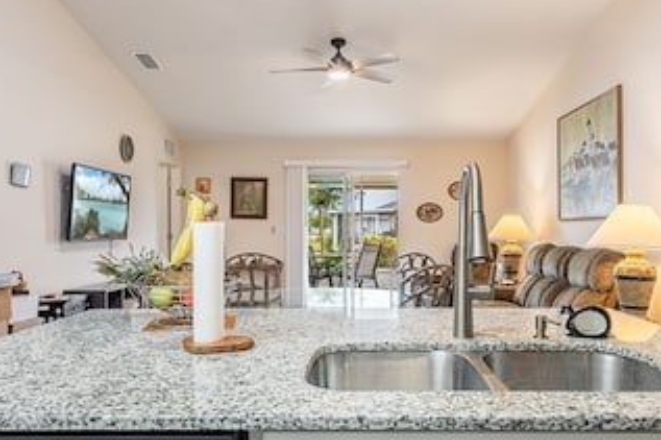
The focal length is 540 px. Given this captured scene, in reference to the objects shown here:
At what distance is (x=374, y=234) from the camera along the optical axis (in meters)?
7.61

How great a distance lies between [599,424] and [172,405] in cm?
71

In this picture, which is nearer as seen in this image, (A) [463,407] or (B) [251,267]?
(A) [463,407]

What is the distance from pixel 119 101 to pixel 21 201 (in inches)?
79.1

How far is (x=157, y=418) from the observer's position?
2.94 feet

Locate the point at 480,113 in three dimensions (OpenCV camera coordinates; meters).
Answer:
(1.83, -1.27, 6.51)

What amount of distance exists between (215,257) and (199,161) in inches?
261

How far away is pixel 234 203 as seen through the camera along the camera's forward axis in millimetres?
7665

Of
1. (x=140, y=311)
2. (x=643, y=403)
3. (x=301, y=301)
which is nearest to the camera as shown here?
(x=643, y=403)

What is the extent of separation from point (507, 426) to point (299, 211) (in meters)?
6.85

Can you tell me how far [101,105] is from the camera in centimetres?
540

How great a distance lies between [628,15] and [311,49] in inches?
103

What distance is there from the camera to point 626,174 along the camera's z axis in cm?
406

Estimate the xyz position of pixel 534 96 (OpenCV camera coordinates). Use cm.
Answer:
(231, -137, 602)

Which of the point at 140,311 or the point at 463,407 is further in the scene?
the point at 140,311

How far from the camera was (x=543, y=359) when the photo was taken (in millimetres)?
1454

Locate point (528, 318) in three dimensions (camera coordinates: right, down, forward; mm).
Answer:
(693, 344, 1848)

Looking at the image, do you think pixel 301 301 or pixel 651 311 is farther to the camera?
pixel 651 311

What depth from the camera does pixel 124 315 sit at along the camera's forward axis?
192 cm

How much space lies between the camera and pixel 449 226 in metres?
7.46

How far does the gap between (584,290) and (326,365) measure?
3045 mm

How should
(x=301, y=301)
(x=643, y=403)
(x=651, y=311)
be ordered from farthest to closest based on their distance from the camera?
(x=651, y=311), (x=301, y=301), (x=643, y=403)

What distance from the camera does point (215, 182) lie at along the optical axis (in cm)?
766
